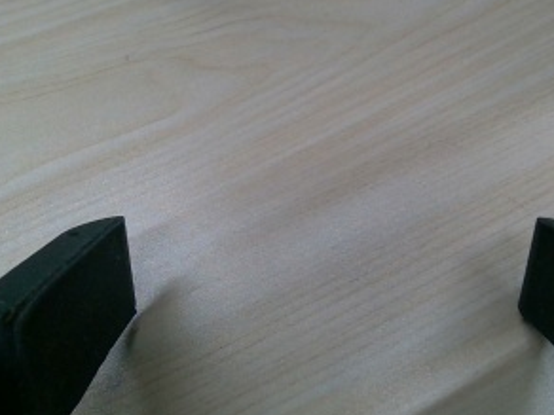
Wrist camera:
Query: Along the viewing direction, how far away is pixel x=454, y=330? Roughly is fine.
Result: Somewhere near 99 mm.
Query: From where this photo was taken, how far away is pixel x=6, y=27? Roughly is fine.
Result: It's roughly 159 mm from the lens.
Query: Determine whether pixel x=433, y=192 or pixel x=156, y=105 is closer to the camera.
Result: Should be pixel x=433, y=192.
Query: How far away from the viewer does pixel x=463, y=258 sit? Roughly is fine.
Result: Approximately 107 mm.
Query: How far is pixel x=518, y=97 from me, looking through this camera? Roughly is fine.
Result: 129 mm or so.
Query: Where along the depth axis is pixel x=285, y=42, counting from the camera? Roughly is fine.
Result: Roughly 146 mm.
Query: how far is it pixel x=6, y=27 to pixel x=463, y=258
Roughly is fine.
Result: They're about 181 mm apart.
